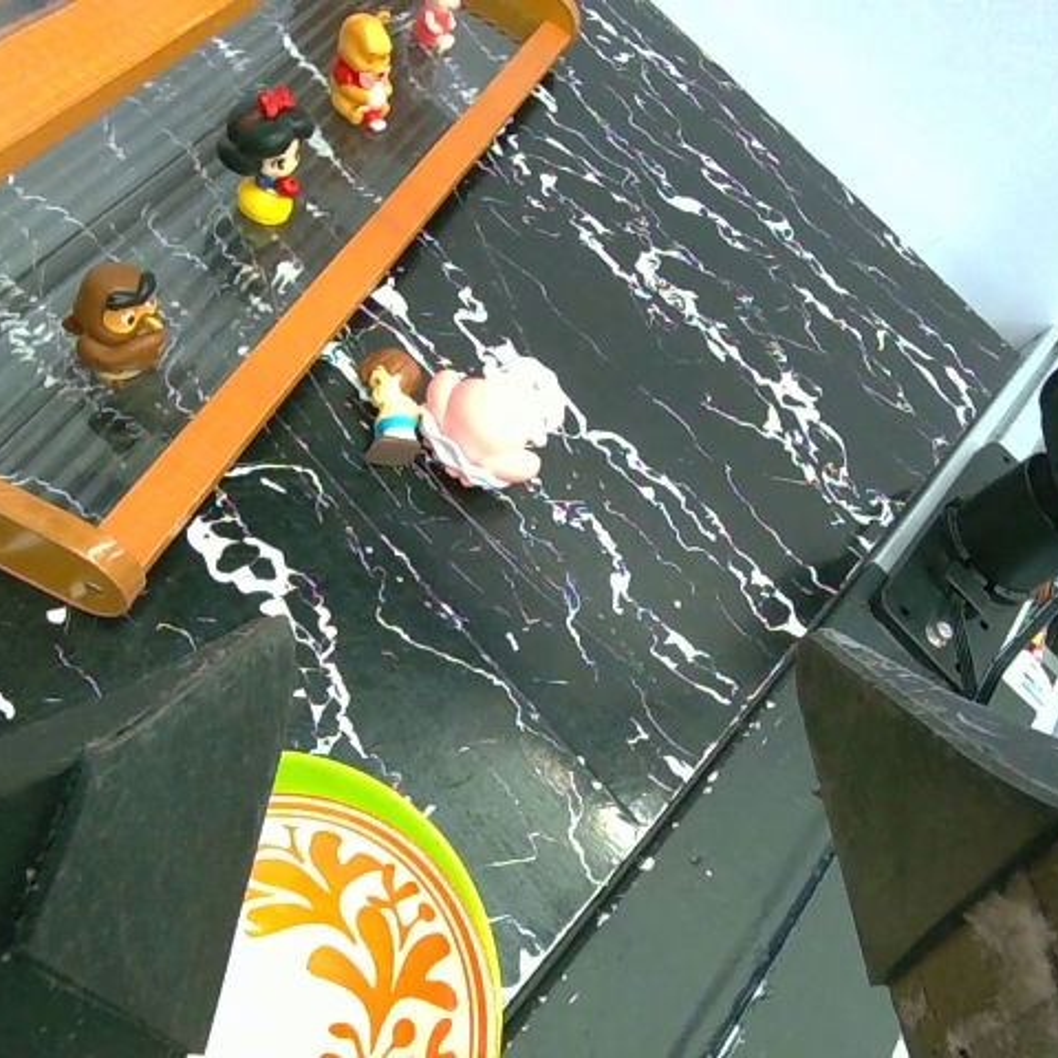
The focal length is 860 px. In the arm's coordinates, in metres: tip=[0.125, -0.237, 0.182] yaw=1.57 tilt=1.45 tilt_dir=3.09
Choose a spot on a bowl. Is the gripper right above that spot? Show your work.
Bowl: pixel (371, 926)
Going straight down, the gripper lands at: (390, 810)
Offset right in the picture ≈ 0.005 m, ignoring height (the point only appears left of the landing spot because of the viewpoint)
Offset up in the picture ≈ -0.026 m
Picture right, in the arm's axes = (cos(yaw), sin(yaw)) = (cos(1.57), sin(1.57)) = (0.001, 1.000)
Picture up, in the arm's axes = (-sin(yaw), cos(yaw)) = (-1.000, 0.001)
Move = offset right × picture right + offset up × picture up = 0.005 × (0.001, 1.000) + (-0.026) × (-1.000, 0.001) = (0.026, 0.005) m
Goal = tip + move = (0.125, -0.237) + (0.026, 0.005) = (0.151, -0.232) m
Length of the move = √(0.026² + 0.005²) = 0.026 m
Lined up (within 0.02 m)? 0.026 ≥ 0.02, so no
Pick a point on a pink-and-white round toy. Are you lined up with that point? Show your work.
Pink-and-white round toy: pixel (492, 419)
Going straight down, the gripper lands at: (390, 810)
Offset right in the picture ≈ 0.031 m
Offset up in the picture ≈ 0.170 m
Picture right, in the arm's axes = (cos(yaw), sin(yaw)) = (cos(1.57), sin(1.57)) = (0.001, 1.000)
Picture up, in the arm's axes = (-sin(yaw), cos(yaw)) = (-1.000, 0.001)
Move = offset right × picture right + offset up × picture up = 0.031 × (0.001, 1.000) + 0.170 × (-1.000, 0.001) = (-0.170, 0.031) m
Goal = tip + move = (0.125, -0.237) + (-0.170, 0.031) = (-0.045, -0.206) m
Length of the move = √((-0.170)² + 0.031²) = 0.173 m
Lined up (within 0.02 m)? 0.173 ≥ 0.02, so no
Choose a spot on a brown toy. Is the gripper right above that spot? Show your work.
Brown toy: pixel (117, 320)
Going straight down, the gripper lands at: (390, 810)
Offset right in the picture ≈ -0.108 m
Offset up in the picture ≈ 0.147 m
Picture right, in the arm's axes = (cos(yaw), sin(yaw)) = (cos(1.57), sin(1.57)) = (0.001, 1.000)
Picture up, in the arm's axes = (-sin(yaw), cos(yaw)) = (-1.000, 0.001)
Move = offset right × picture right + offset up × picture up = -0.108 × (0.001, 1.000) + 0.147 × (-1.000, 0.001) = (-0.147, -0.108) m
Goal = tip + move = (0.125, -0.237) + (-0.147, -0.108) = (-0.022, -0.345) m
Length of the move = √((-0.147)² + (-0.108)²) = 0.182 m
Lined up (within 0.02 m)? 0.182 ≥ 0.02, so no
